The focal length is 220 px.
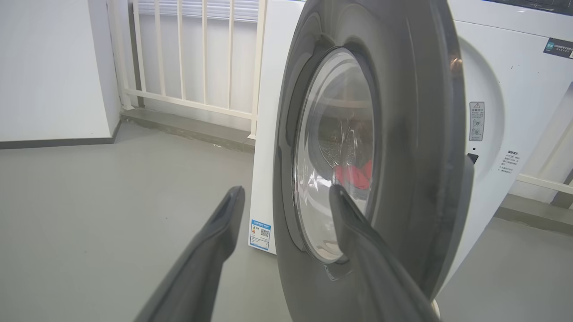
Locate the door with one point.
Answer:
(416,148)

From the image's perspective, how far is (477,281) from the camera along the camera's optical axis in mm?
704

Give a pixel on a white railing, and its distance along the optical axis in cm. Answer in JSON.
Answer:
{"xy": [181, 55], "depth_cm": 137.0}

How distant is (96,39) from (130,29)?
327 mm

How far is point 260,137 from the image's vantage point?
1.835 feet

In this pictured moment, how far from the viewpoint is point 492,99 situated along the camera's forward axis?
0.407 metres

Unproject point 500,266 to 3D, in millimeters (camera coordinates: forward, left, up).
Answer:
(780, -802, -418)

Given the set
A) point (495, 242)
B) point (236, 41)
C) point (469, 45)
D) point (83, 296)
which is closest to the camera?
point (469, 45)

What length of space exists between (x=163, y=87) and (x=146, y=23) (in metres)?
0.421

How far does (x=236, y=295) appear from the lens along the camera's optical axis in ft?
1.899

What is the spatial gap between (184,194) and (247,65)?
0.831m

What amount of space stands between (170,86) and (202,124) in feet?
1.112

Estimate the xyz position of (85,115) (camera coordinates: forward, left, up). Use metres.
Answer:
(1.265, 1.231, 0.248)

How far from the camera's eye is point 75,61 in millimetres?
1143

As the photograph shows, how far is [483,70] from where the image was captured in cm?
39.4

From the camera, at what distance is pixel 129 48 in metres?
1.503

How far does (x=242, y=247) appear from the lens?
2.418 feet

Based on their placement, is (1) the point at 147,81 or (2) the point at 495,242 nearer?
(2) the point at 495,242

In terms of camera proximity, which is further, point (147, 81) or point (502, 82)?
point (147, 81)
